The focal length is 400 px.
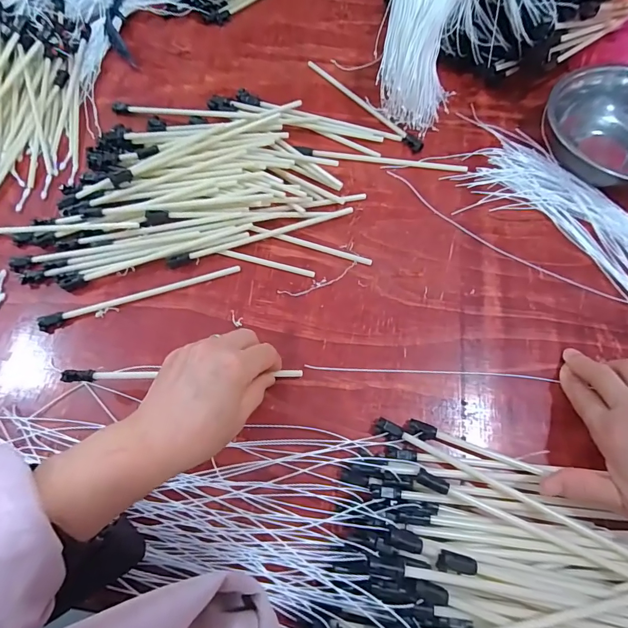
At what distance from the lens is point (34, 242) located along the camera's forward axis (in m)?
0.425

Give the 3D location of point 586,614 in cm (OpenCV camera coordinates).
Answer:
(17.7, 19.5, 25.6)

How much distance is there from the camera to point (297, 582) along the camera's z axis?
0.966 ft

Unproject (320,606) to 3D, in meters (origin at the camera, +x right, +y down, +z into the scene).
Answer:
(0.005, 0.208, 0.281)

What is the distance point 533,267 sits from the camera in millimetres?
402

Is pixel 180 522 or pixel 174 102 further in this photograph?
pixel 174 102

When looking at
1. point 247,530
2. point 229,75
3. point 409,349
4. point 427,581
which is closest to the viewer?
point 427,581

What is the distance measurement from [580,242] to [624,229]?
4.4cm

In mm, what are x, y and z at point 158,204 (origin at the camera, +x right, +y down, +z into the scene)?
(-163, -115, 415)

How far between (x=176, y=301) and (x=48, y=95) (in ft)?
1.100

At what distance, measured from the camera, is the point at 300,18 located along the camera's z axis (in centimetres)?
56.7

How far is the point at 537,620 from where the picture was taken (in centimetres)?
25.5

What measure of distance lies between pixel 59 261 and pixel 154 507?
0.870 ft

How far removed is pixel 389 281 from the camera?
1.322 ft

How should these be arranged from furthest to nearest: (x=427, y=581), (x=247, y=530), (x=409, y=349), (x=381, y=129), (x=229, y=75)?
(x=229, y=75) → (x=381, y=129) → (x=409, y=349) → (x=247, y=530) → (x=427, y=581)

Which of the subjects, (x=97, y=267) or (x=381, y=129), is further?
(x=381, y=129)

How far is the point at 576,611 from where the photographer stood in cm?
25.8

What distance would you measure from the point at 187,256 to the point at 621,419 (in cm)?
39.9

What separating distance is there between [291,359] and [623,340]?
312 millimetres

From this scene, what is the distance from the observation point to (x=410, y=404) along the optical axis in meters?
0.354

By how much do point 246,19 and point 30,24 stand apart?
0.900ft

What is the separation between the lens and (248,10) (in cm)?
57.3

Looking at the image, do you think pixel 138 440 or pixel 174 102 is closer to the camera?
pixel 138 440
